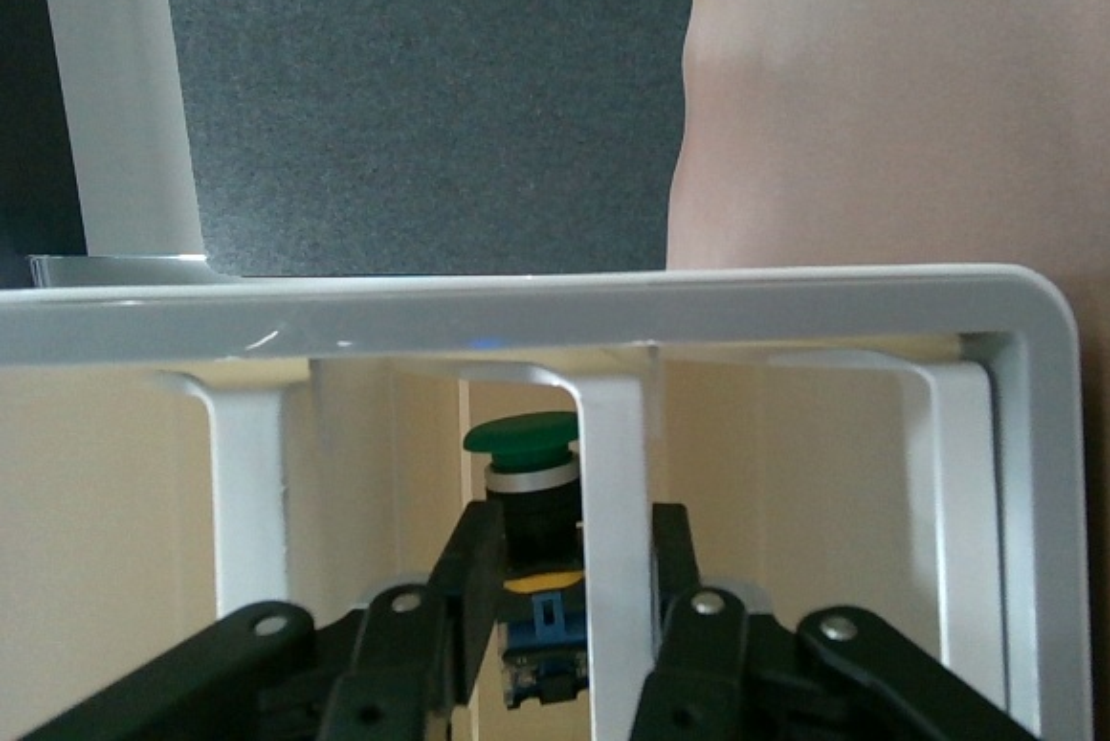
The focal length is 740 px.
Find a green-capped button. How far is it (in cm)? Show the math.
Pixel: (521, 439)
Endpoints: (518, 417), (526, 472)
Size in the image = √((526 - 518)² + (472 - 417)²) = 56 px
Real size ≈ 1.7 cm
Distance from the camera = focal length · real size / size in the image = 740 · 1.7 / 56 = 22.5 cm
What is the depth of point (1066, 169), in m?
0.15
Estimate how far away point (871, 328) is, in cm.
13.6
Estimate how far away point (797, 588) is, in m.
0.22
